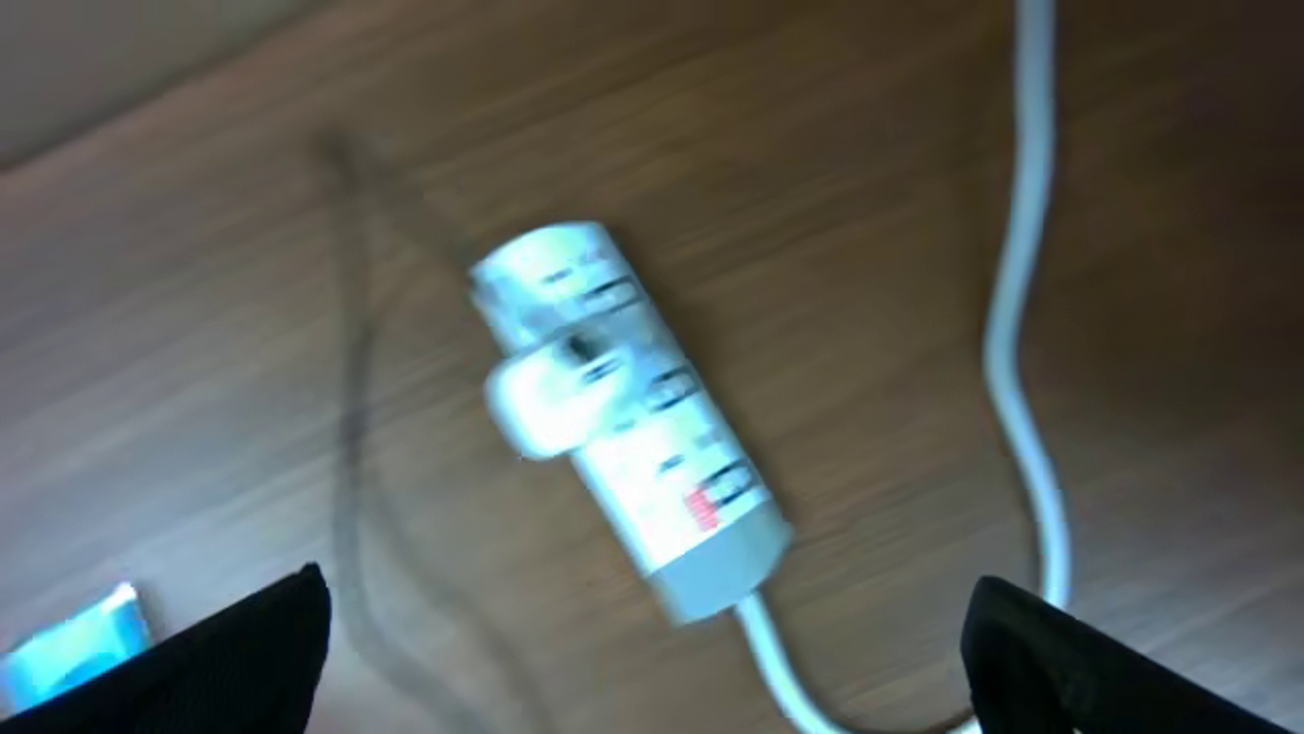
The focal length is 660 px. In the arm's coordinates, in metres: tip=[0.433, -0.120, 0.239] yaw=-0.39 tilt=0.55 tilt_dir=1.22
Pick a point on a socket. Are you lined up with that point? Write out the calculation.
Socket: at (634, 461)
Where the gripper would land: (656, 494)
Gap right in the image ≈ -0.011 m
Gap up in the image ≈ 0.015 m
Image right, in the arm's axes = (cos(yaw), sin(yaw)) = (cos(-0.39), sin(-0.39)) = (0.925, -0.380)
Image up, in the arm's axes = (-sin(yaw), cos(yaw)) = (0.380, 0.925)
Move = gap right × image right + gap up × image up = -0.011 × (0.925, -0.380) + 0.015 × (0.380, 0.925) = (-0.004, 0.018) m
Goal = tip + move = (0.433, -0.120) + (-0.004, 0.018) = (0.429, -0.102) m
Length of the move = √((-0.004)² + 0.018²) = 0.018 m
Lined up (within 0.02 m)? 0.018 < 0.02, so yes
